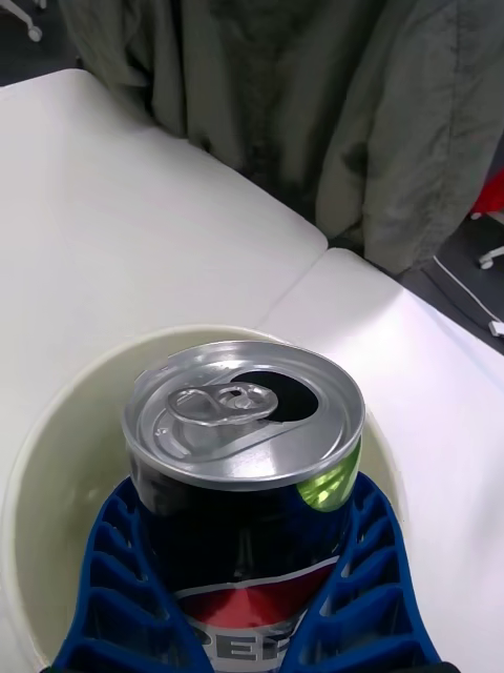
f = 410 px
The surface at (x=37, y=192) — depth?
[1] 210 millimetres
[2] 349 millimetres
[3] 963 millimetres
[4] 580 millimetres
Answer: 4
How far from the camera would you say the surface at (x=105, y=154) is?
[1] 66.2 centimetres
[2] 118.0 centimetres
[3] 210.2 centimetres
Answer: 1
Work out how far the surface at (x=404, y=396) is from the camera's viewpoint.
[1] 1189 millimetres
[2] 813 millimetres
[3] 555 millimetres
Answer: 3
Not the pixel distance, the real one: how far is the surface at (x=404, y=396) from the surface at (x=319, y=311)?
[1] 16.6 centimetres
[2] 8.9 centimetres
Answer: 1
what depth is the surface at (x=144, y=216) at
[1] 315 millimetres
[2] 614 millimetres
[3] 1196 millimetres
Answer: 2
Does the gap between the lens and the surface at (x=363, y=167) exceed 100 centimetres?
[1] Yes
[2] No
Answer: 2
